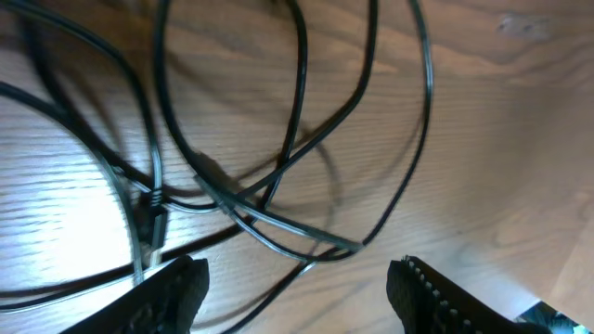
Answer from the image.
Q: Which is the more distant of the spot at pixel (441, 79) and the spot at pixel (161, 131)?
A: spot at pixel (441, 79)
Q: depth of the spot at pixel (537, 174)
In inches, please. Digits only.
A: 15.1
Q: When you look at this photo, can you tell me which of the two, the spot at pixel (15, 233) or the spot at pixel (268, 178), is positioned farther away from the camera that took it?
A: spot at pixel (268, 178)
Q: distance camera the spot at pixel (382, 121)
In inches, please. Digits only.
A: 8.1
Q: Along the viewing direction, how far away is the spot at pixel (561, 121) (inches)? Digits only.
A: 14.1
Q: Quick check: how far is the spot at pixel (561, 121) from the spot at pixel (382, 121) (inches)? Digits only.
A: 11.9
